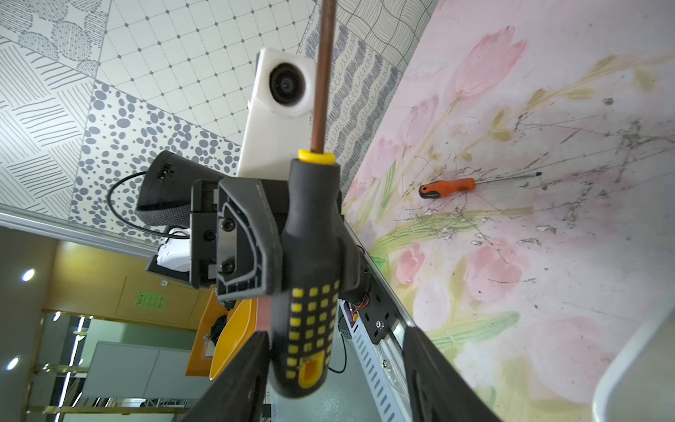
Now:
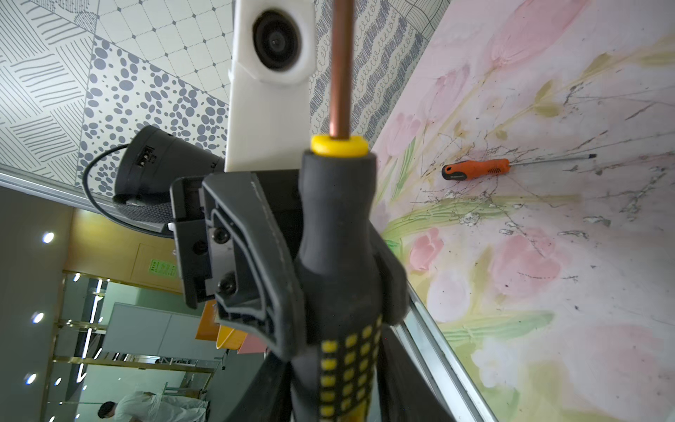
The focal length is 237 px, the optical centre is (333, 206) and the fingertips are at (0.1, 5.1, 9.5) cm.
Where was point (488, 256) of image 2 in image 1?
[463, 266]
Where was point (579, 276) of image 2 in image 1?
[536, 279]
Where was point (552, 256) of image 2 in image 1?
[514, 262]
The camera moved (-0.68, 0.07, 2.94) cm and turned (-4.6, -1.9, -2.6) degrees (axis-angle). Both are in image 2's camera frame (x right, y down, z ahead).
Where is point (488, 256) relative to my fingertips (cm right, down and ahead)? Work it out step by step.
Same point in image 1: (463, 266)
Lens distortion: small
Without the rotation = (463, 266) rotated by (4.6, 1.9, 2.6) degrees = (468, 253)
Shift in x = 468 - 488 = -20 px
Pixels from centre = 468 - 333 = 135 px
Depth = (focal length * move right - pixels from centre * move ahead) / shift = (237 * (-0.68) - 135 * 2.94) / (-20) = (-161.16 - 396.9) / (-20) = -558.06 / (-20) = 27.9 cm
Right of the camera ~ 18.2 cm
Down from the camera ~ 5.6 cm
From the fingertips = (right, down, depth) - fingertips = (18.2, 5.6, 27.9) - (0.1, 5.1, 9.5) = (18.1, 0.5, 18.4) cm
Would closing now pinch that exact spot? no
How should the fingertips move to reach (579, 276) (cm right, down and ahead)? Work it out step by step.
Same point in image 1: (536, 279)
Lens distortion: small
Without the rotation = (536, 279) rotated by (4.6, 1.9, 2.6) degrees = (542, 270)
Shift in x = 542 - 579 = -37 px
Pixels from centre = 542 - 333 = 209 px
Depth = (focal length * move right - pixels from centre * move ahead) / shift = (237 * (-0.68) - 209 * 2.94) / (-37) = (-161.16 - 614.46) / (-37) = -775.62 / (-37) = 21.0 cm
Right of the camera ~ 21.8 cm
Down from the camera ~ 5.9 cm
From the fingertips = (right, down, depth) - fingertips = (21.8, 5.9, 21.0) - (0.1, 5.1, 9.5) = (21.7, 0.8, 11.5) cm
Would closing now pinch that exact spot? no
